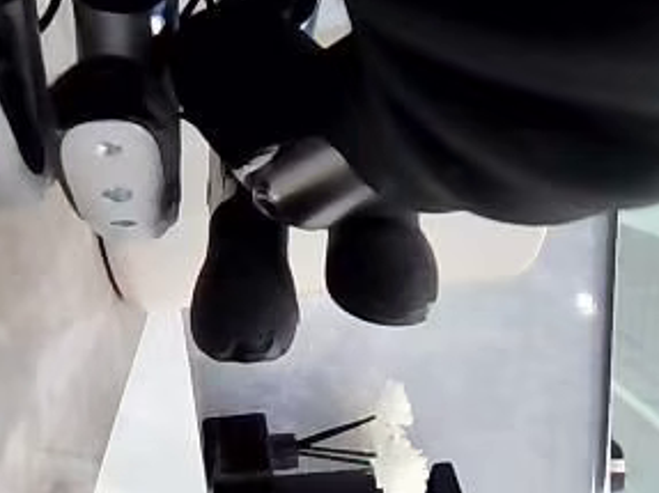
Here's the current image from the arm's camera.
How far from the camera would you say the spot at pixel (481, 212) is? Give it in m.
Its depth is about 0.073 m.
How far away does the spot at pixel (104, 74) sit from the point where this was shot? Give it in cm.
It's 9.7 cm away.
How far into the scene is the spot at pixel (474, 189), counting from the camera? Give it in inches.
Around 2.7 in.
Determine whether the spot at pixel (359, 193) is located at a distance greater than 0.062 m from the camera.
Yes
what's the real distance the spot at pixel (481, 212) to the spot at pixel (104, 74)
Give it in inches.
Looks like 2.3 in.
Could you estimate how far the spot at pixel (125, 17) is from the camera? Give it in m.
Roughly 0.094 m.
